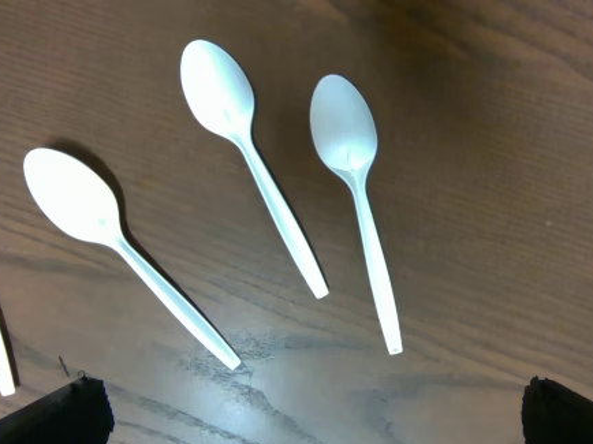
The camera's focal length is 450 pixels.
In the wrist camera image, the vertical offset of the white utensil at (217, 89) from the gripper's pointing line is 0.04 metres up.
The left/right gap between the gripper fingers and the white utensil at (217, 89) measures 0.05 metres left.
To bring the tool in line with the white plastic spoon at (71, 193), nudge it left.
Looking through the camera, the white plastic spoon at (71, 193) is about 0.26 metres away.
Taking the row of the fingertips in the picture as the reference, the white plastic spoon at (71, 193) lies above it.
